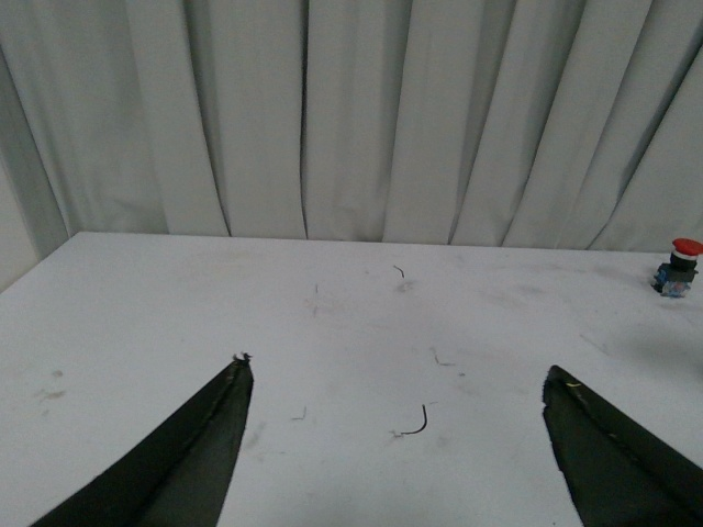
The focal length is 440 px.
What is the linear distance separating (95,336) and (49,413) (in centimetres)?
11.0

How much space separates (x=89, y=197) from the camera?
0.651m

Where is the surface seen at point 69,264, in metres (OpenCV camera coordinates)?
(-0.401, -0.008, 0.616)

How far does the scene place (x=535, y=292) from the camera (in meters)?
0.594

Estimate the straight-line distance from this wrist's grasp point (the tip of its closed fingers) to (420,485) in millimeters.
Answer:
291

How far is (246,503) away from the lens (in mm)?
328

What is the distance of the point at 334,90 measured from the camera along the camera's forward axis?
1.787 feet

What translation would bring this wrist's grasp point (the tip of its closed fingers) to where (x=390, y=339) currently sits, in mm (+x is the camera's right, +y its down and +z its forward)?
(35, 58, 397)

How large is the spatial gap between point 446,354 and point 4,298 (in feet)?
1.798

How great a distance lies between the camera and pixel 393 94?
554mm

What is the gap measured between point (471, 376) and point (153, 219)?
1.746ft

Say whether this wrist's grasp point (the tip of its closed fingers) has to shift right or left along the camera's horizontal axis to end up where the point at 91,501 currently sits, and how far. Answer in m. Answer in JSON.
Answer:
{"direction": "left", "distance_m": 0.045}

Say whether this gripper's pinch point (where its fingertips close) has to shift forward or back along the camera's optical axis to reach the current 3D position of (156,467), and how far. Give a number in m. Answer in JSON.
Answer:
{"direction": "back", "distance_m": 0.036}

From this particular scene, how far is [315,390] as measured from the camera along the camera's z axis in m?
0.429

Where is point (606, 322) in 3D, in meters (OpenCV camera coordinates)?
(0.319, 0.066, 0.544)

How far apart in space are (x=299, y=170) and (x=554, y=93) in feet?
1.143

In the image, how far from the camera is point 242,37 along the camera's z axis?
1.676ft

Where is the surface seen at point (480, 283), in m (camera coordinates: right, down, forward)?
(0.179, 0.019, 0.607)

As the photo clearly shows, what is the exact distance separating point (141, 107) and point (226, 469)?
609 mm

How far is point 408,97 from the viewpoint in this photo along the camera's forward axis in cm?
54.1

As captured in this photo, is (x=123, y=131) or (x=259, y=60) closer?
(x=259, y=60)

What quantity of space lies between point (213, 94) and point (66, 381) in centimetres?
37.4

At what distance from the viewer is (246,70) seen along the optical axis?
0.532 m

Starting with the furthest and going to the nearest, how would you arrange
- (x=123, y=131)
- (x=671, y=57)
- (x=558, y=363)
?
(x=123, y=131) > (x=671, y=57) > (x=558, y=363)

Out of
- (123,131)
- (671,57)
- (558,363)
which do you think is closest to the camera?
(558,363)

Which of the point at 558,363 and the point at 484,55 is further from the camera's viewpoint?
the point at 484,55

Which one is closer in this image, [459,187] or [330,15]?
[330,15]
